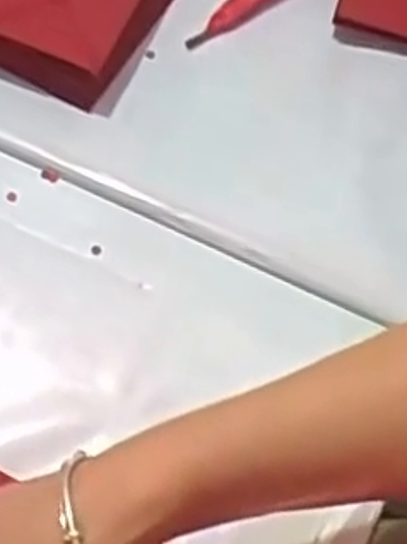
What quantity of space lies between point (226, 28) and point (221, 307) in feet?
0.52

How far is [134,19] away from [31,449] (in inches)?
9.20

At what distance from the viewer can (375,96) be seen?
56.9 centimetres

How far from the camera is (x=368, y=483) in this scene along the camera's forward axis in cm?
34.7

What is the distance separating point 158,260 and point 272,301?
6.0cm

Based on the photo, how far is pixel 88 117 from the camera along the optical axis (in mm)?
546

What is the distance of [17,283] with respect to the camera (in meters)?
0.51

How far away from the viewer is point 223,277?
51.1 cm

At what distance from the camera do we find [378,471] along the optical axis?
1.127 feet

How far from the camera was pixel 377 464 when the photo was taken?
1.119 feet

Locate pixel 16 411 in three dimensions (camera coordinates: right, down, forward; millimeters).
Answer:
(-89, 66, 478)

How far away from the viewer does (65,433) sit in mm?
479

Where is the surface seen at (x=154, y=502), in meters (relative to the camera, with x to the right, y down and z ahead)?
(-0.016, 0.075, 0.330)

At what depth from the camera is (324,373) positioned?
13.83 inches

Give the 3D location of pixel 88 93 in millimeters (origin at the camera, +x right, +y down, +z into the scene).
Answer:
(-60, -91, 536)
